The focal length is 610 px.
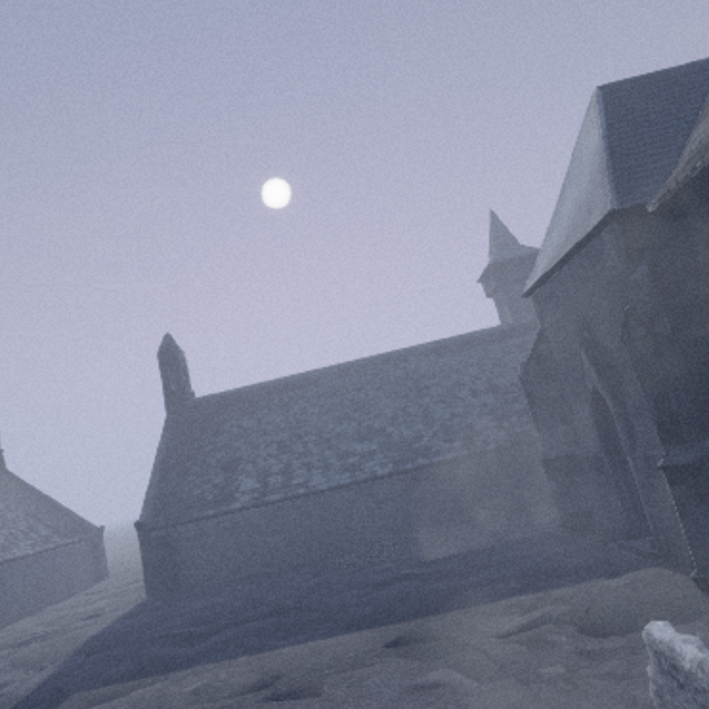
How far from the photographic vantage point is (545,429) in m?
20.1

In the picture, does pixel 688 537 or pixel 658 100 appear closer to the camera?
pixel 688 537

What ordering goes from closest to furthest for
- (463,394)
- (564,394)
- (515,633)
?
1. (515,633)
2. (564,394)
3. (463,394)

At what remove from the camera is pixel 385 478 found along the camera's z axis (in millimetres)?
27357

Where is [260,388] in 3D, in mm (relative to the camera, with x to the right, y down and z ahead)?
(-5401, 1902, 34207)

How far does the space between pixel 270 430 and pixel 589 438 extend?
16773mm

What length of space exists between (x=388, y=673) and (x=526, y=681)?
261cm

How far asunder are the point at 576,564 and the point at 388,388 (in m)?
16.8

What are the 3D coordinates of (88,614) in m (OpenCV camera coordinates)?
(-11.46, 11.11, 25.67)

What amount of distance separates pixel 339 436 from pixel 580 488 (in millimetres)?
12829

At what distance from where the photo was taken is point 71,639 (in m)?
20.9

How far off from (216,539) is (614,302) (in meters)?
19.7

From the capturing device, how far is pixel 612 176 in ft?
48.4

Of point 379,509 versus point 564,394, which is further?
point 379,509

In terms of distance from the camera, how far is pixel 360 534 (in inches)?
1061

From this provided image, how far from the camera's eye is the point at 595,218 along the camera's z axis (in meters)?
14.7

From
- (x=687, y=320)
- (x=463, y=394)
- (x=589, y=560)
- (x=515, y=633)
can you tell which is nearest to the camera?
(x=515, y=633)

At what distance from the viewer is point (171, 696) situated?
40.8 feet

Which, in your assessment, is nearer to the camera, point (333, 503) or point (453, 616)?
point (453, 616)

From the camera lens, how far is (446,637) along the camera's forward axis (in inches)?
496

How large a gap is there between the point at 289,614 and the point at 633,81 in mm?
17935

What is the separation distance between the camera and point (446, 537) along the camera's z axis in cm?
2348

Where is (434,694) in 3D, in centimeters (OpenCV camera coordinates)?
(120, 529, 988)
